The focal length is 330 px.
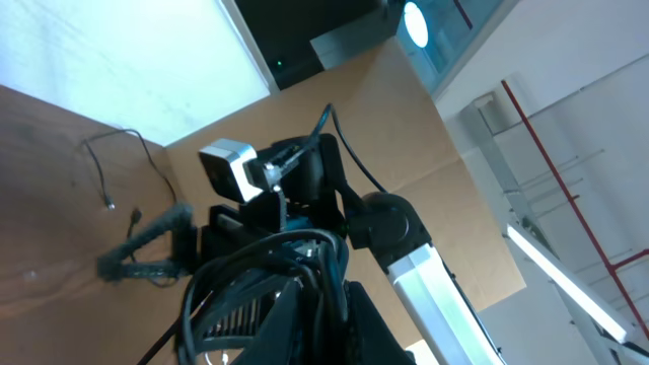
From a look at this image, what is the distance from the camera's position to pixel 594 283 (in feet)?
8.878

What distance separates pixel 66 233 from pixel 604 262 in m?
3.487

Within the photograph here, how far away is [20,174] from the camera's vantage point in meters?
0.467

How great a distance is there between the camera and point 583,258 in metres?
2.731

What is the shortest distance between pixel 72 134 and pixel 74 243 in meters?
0.236

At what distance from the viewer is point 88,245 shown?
1.728 feet

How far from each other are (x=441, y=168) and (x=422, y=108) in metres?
0.181

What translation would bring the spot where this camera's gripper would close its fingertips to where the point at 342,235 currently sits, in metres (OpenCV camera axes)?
(0.016, 0.020, 0.238)

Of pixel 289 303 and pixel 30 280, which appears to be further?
pixel 30 280

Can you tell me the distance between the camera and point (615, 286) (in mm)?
2662

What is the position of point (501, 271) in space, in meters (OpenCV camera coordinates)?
(0.487, 0.248, 0.913)

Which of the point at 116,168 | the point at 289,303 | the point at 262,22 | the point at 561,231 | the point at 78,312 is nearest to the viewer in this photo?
the point at 289,303

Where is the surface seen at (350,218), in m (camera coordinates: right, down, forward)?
(0.022, 0.033, 0.306)

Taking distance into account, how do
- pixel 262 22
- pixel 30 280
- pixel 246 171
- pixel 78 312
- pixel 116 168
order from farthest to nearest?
pixel 262 22 → pixel 116 168 → pixel 78 312 → pixel 30 280 → pixel 246 171

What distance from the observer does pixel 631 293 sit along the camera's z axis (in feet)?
8.504

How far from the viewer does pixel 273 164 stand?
26.0cm

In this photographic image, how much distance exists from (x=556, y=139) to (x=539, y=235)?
87.0 centimetres

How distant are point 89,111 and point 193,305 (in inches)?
25.92

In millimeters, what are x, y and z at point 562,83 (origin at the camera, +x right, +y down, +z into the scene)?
(1829, -768, 2531)

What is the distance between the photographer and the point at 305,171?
0.313 m

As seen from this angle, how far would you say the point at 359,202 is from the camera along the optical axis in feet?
1.030

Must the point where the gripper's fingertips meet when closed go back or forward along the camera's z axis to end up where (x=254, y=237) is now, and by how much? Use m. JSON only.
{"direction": "forward", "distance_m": 0.165}

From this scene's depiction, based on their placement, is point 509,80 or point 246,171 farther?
point 509,80

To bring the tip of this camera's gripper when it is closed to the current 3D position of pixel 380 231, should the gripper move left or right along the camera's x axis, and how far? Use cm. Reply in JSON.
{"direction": "right", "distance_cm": 5.0}

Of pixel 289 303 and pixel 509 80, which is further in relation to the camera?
pixel 509 80

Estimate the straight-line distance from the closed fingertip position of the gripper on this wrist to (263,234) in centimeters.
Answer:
17.7

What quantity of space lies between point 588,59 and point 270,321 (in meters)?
2.958
